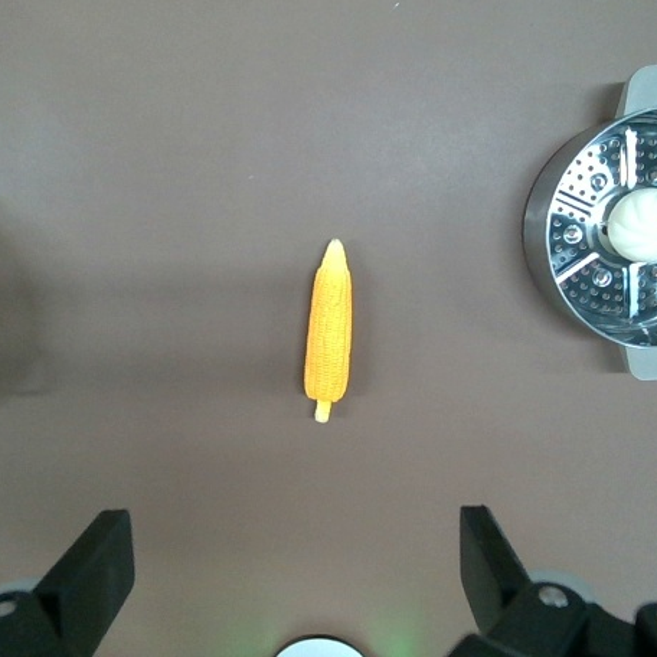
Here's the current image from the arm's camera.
Input: how far sideways is the corn from the tool tip
(in cm) Round it.
Output: 1 right
Input: Forward gap along the approach axis between gripper tips and the corn? (in cm) Round it. Number only.
Output: 45
